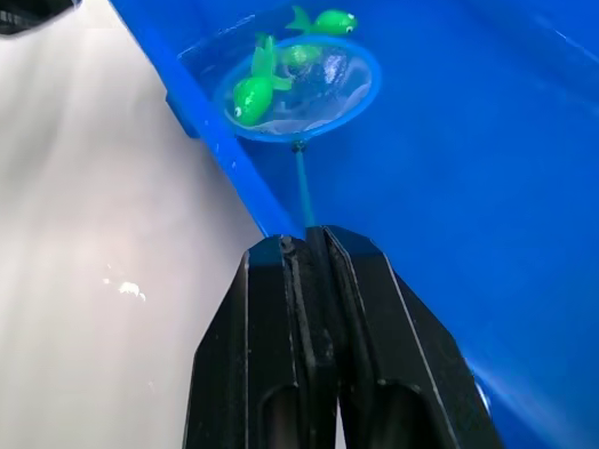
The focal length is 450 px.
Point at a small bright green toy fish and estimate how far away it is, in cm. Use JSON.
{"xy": [333, 23], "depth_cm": 24.5}
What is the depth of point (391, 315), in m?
0.063
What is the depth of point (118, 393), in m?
0.204
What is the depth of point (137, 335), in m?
0.216
